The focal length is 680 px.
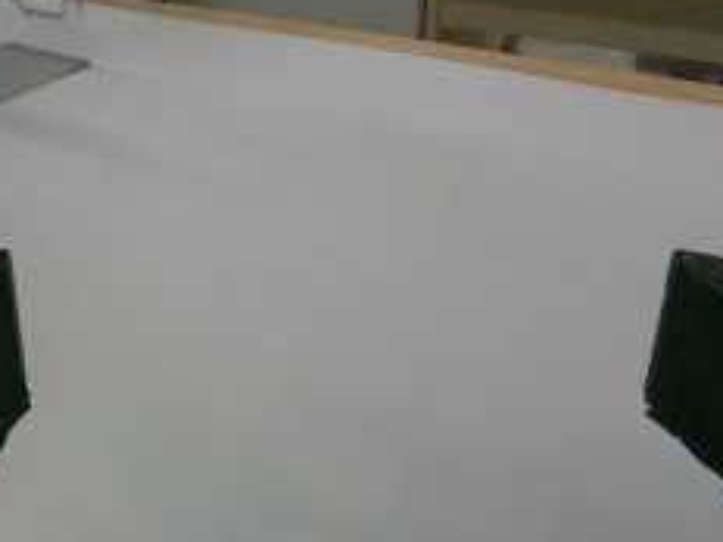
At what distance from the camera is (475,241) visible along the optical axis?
27.6 cm

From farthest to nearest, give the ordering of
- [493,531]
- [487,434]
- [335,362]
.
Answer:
[335,362] → [487,434] → [493,531]

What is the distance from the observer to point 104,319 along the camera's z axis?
0.23 meters

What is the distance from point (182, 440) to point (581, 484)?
0.11 m

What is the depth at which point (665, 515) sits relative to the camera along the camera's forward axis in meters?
0.18

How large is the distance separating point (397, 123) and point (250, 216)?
119mm

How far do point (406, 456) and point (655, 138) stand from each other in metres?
0.24

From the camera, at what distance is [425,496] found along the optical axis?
0.588 ft

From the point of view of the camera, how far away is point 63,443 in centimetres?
18.6

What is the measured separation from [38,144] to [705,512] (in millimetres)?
325

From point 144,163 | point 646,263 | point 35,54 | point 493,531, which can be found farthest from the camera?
point 35,54

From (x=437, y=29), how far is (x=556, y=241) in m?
1.38

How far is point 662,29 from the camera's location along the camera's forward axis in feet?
4.47

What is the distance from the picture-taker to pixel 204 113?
376 mm

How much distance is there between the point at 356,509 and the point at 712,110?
0.32m

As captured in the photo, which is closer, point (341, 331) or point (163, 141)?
point (341, 331)

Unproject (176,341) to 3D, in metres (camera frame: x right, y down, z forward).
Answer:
(-0.062, 0.023, 0.222)

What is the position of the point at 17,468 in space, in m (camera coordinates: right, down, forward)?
(-0.095, 0.055, 0.178)

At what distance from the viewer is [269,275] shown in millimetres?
252

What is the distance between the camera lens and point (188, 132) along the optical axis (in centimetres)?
35.5

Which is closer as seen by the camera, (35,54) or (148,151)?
(148,151)

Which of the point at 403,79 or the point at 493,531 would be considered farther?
the point at 403,79

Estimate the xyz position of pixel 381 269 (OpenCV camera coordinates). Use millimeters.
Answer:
(7, -1, 259)
